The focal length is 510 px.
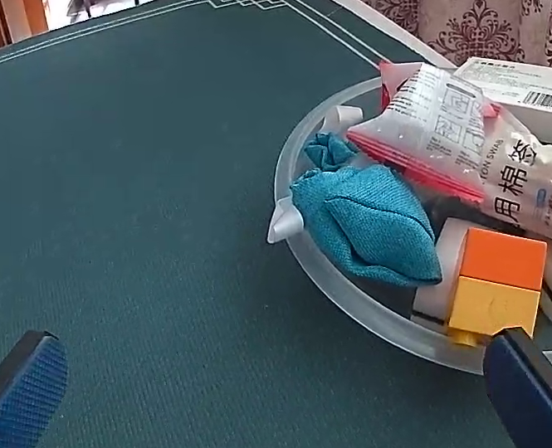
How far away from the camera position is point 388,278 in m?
0.210

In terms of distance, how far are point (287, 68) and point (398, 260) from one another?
0.800ft

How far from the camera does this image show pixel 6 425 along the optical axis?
83 millimetres

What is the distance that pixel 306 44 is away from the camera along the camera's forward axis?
43.3 cm

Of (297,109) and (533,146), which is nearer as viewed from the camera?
(533,146)

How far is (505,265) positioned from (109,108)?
0.311 meters

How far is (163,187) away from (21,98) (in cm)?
20.0

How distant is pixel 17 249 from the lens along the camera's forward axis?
274 mm

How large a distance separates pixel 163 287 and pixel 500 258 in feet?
0.525

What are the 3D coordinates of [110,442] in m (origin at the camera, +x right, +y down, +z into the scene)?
(-0.069, 0.093, 0.194)

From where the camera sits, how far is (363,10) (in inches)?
19.39

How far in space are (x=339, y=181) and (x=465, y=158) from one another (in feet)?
0.190

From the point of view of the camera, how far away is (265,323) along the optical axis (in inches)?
9.23

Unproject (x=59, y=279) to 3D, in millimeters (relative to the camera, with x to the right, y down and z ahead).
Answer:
(-116, 31, 257)

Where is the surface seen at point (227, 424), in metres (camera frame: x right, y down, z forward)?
(-0.020, 0.083, 0.200)

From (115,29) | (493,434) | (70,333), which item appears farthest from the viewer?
(115,29)

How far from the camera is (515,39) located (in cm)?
59.9

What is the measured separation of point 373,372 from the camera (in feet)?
0.698

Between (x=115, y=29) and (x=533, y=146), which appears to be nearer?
(x=533, y=146)

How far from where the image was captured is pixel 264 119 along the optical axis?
0.352 metres

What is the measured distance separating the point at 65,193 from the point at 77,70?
0.175m

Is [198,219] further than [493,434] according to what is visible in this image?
Yes

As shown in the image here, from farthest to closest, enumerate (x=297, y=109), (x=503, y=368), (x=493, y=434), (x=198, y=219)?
1. (x=297, y=109)
2. (x=198, y=219)
3. (x=493, y=434)
4. (x=503, y=368)
